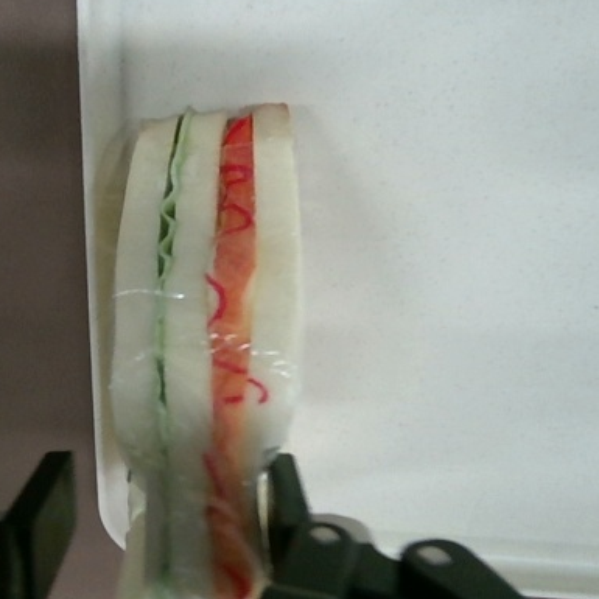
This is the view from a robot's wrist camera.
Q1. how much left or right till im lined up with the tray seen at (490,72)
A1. It's 0.095m right.

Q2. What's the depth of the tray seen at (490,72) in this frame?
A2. That's 0.181m.

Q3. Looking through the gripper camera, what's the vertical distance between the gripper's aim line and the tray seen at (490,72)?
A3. That's 0.113m up, gripper frame.

